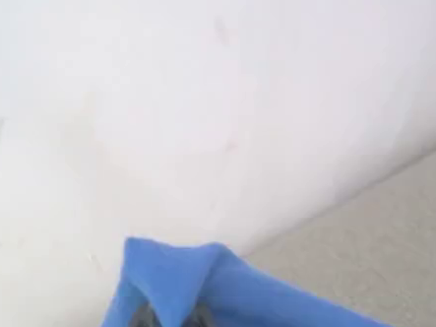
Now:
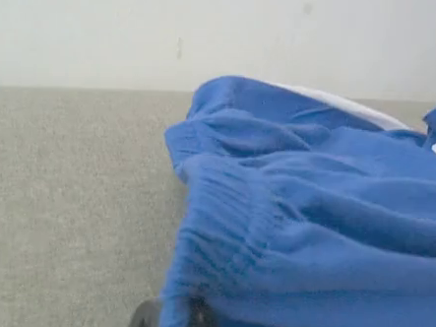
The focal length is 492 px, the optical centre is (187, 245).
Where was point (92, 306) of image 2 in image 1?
out of view
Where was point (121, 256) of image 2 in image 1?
out of view
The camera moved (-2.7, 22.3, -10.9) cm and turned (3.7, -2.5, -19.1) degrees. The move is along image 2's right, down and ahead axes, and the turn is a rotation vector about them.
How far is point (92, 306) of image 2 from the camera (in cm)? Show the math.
In image 1: out of view, so can't triangulate
Estimated depth ≈ 19.6 cm
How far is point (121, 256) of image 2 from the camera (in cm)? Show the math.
In image 1: out of view, so can't triangulate
Estimated depth ≈ 21.9 cm
